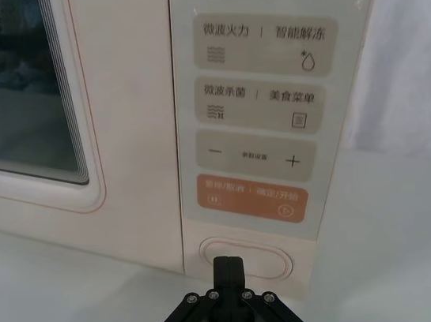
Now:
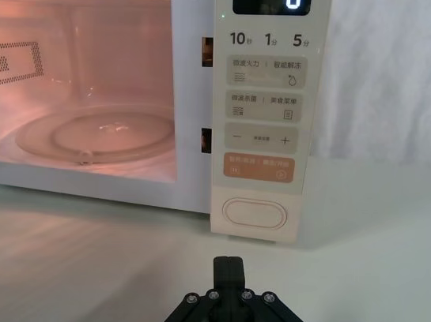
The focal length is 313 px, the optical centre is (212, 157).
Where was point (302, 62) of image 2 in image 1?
[327, 28]
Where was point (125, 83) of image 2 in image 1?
hidden
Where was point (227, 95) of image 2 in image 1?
[196, 86]
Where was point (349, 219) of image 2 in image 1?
[382, 248]
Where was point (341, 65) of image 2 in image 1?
[376, 29]
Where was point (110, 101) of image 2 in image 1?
hidden
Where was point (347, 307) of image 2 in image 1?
out of view
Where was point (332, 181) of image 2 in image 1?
[358, 186]
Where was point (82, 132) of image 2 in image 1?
hidden
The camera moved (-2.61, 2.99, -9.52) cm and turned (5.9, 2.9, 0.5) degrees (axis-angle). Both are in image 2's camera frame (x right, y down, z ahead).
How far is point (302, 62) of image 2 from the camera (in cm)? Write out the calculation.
Match in image 1: (327, 28)
Lens distortion: small
Without the rotation = (327, 28) rotated by (-5.9, -2.9, -0.5) degrees = (305, 65)
Disparity in x = 305 - 302 = 3 px, too small to triangulate
Depth: about 21.8 cm
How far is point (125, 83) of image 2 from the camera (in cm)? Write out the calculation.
Match in image 1: hidden, so can't triangulate
Depth: about 56.9 cm
